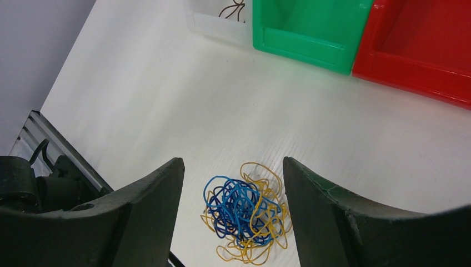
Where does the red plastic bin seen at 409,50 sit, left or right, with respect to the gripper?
Right
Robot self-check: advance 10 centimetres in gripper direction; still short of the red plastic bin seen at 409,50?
Yes
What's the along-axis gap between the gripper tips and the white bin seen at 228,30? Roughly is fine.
22 centimetres
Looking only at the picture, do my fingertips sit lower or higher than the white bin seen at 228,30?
Lower
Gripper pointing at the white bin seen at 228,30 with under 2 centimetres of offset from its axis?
No
